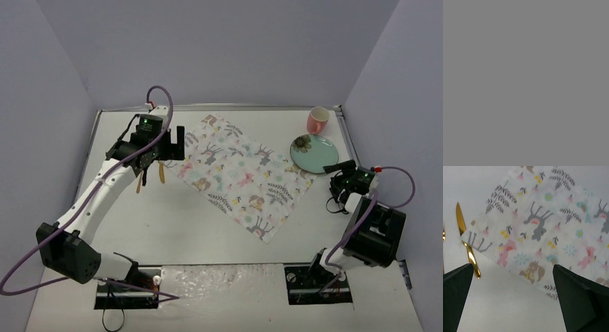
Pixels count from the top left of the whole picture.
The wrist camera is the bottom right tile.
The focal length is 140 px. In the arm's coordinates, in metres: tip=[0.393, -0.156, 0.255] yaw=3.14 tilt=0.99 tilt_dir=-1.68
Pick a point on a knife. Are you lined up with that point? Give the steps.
Knife: pixel (471, 259)
Going straight down, the gripper lands at: (503, 265)
Gap right in the image ≈ -0.086 m
Gap up in the image ≈ 0.014 m
Image right, in the arm's axes = (cos(yaw), sin(yaw)) = (cos(3.14), sin(3.14)) = (-1.000, 0.002)
Image up, in the arm's axes = (-sin(yaw), cos(yaw)) = (-0.002, -1.000)
Move = gap right * image right + gap up * image up = -0.086 * (-1.000, 0.002) + 0.014 * (-0.002, -1.000) = (0.086, -0.014) m
New position = tip + move = (0.393, -0.156) + (0.086, -0.014) = (0.479, -0.170) m
Length of the move = sqrt(0.086^2 + (-0.014)^2) = 0.087 m
Lined up (within 0.02 m)? 0.087 >= 0.02, so no
